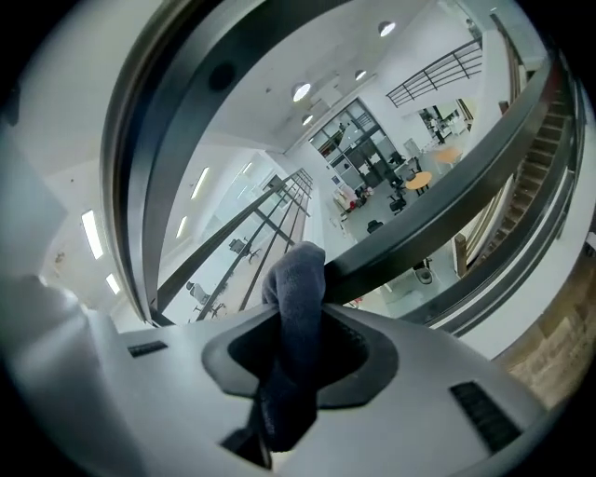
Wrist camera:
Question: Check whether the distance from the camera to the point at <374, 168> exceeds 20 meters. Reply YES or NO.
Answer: NO

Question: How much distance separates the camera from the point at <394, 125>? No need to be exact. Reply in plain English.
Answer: The camera's distance to the point at <394, 125> comes out to 5.5 meters.

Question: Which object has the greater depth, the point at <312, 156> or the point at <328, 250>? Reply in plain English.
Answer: Measured from the camera, the farther of the point at <312, 156> and the point at <328, 250> is the point at <312, 156>.

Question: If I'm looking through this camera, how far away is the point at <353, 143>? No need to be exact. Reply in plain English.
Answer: Relative to the camera, the point at <353, 143> sits at a depth of 6.8 meters.

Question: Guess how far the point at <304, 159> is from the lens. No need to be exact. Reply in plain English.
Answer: From the viewpoint of this photo, the point at <304, 159> is 7.3 meters away.

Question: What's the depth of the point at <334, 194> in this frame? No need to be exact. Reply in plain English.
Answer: The point at <334, 194> has a depth from the camera of 7.9 meters.

